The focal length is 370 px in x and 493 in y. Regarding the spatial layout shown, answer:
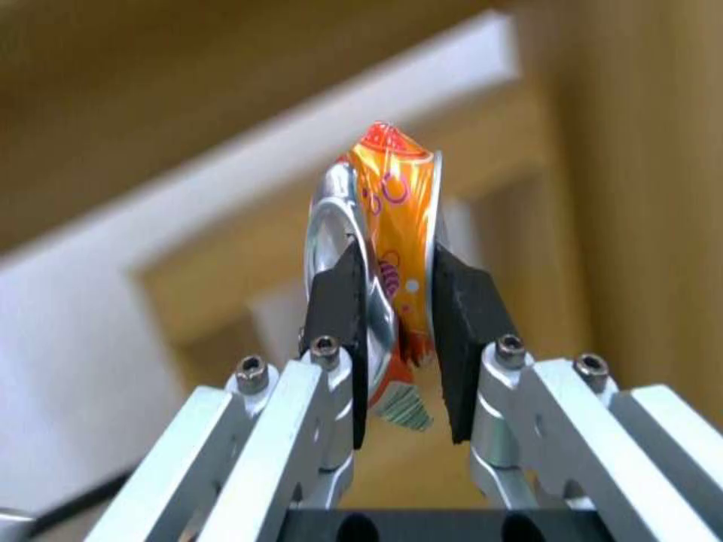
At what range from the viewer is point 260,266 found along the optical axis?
1.426 ft

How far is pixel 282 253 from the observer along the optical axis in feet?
1.423

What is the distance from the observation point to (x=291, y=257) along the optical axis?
0.435 metres

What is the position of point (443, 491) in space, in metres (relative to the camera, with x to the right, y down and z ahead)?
(0.124, 0.254, 0.551)

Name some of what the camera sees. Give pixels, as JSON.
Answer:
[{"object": "crushed orange aluminium can", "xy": [384, 226]}]

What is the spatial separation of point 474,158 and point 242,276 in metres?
0.297

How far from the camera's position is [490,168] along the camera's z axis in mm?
448

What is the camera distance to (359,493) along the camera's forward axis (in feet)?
1.860

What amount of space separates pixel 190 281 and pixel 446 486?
1.388 ft

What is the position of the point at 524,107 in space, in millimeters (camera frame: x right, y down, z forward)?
(197, -146, 441)

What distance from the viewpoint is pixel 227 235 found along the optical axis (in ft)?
1.390

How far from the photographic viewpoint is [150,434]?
1073 mm

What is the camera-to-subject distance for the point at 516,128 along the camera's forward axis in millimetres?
444
